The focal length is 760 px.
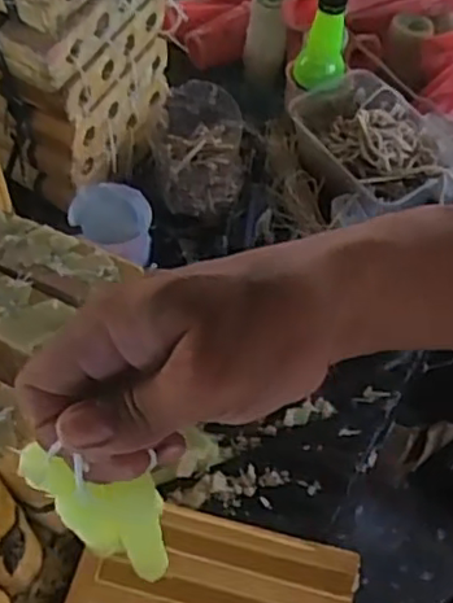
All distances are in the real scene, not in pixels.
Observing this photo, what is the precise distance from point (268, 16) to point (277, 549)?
2.128 feet

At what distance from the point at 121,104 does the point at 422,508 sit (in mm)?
1046

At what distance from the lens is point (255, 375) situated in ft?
0.859

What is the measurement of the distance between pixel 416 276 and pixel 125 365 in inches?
5.01

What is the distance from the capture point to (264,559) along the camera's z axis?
1.979 feet

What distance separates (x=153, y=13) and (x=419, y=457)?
0.937 m

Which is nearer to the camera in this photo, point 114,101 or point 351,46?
point 114,101

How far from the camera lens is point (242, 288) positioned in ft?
0.882

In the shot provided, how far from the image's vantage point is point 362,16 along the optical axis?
93.1 centimetres

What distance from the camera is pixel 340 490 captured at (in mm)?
662

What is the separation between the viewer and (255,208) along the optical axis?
82.8 cm

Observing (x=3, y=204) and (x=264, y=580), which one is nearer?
(x=264, y=580)

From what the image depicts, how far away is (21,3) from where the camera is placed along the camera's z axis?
0.623m

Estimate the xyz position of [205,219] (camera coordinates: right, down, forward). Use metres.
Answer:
(-0.023, -0.088, 0.818)

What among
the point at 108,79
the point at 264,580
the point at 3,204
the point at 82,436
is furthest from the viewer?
the point at 108,79

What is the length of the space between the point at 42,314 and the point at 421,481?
1.126 m

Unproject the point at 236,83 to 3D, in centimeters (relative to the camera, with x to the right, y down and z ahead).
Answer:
(1.4, -28.8, 100.2)

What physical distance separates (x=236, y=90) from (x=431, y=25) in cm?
25.6

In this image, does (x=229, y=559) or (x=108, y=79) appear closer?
(x=229, y=559)

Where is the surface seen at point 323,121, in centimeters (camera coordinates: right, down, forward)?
(10.7, -19.9, 83.6)

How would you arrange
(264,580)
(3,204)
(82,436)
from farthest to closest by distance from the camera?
(3,204) → (264,580) → (82,436)

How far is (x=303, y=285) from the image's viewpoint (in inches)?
10.88

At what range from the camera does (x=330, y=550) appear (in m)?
0.604
